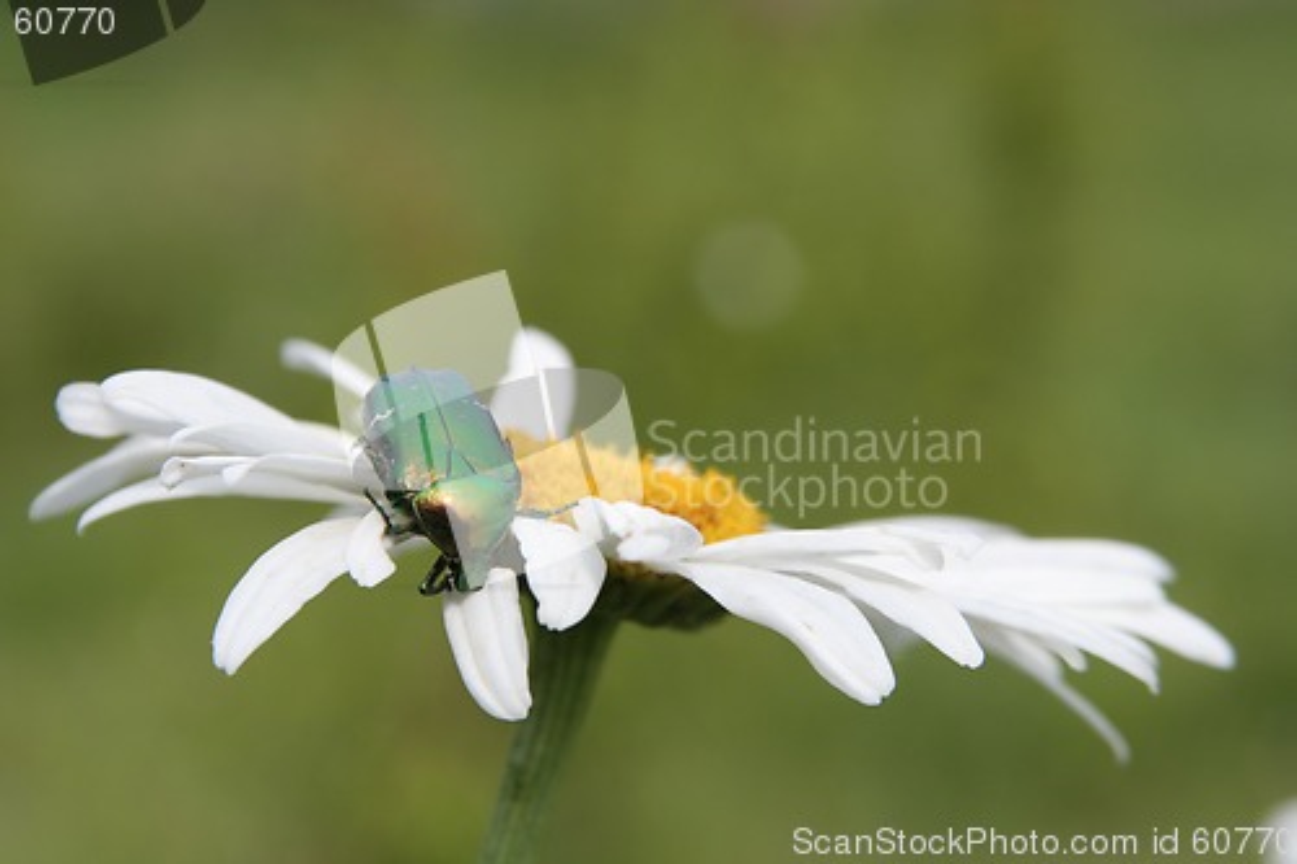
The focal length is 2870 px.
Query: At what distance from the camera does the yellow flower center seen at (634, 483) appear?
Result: approx. 20.3 cm
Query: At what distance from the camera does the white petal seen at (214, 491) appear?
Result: approx. 18.1 cm
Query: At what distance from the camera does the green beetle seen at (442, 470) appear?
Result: approx. 17.1 cm
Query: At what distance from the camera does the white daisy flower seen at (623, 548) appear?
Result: approx. 17.2 cm
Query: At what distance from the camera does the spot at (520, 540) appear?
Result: approx. 17.2 cm
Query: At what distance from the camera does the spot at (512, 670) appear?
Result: approx. 16.1 cm
